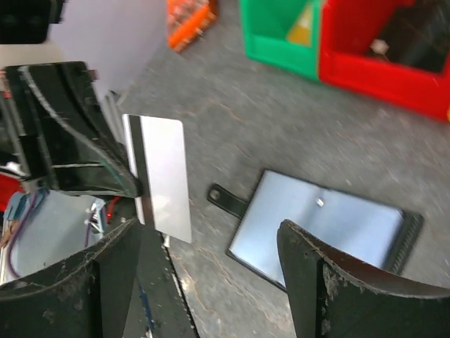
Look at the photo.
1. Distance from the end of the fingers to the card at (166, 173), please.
It's 6.5 centimeters.
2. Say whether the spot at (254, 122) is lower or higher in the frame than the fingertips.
In the frame, the spot at (254, 122) appears higher than the fingertips.
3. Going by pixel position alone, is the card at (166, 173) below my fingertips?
No.
